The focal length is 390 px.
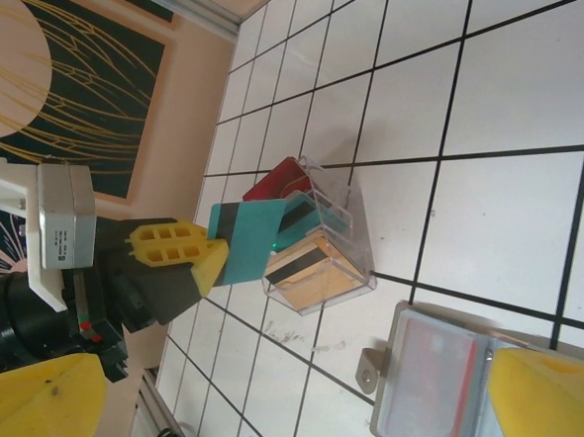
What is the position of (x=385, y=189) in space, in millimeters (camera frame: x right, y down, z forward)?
(82, -26, 346)

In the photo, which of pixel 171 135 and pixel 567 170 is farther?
pixel 171 135

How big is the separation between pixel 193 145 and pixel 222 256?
0.558 meters

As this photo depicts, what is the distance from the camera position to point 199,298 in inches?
10.37

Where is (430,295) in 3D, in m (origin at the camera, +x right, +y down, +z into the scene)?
(0.101, 0.056, 0.287)

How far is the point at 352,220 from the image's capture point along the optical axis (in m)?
0.353

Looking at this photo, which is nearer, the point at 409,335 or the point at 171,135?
the point at 409,335

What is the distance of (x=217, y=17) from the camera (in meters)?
0.777

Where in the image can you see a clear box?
(327,253)

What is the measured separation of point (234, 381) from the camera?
1.586 ft

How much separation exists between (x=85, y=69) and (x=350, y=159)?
1.792ft

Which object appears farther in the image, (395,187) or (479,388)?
(395,187)

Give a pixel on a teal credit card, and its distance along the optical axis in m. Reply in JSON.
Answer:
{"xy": [257, 238], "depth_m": 0.288}

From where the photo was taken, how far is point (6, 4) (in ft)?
2.015

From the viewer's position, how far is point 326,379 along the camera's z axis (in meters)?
0.353

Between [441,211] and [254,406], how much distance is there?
0.301 meters

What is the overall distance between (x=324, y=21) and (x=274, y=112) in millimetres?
131

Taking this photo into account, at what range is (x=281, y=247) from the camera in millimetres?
372

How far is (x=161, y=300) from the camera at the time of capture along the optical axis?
24.7 cm
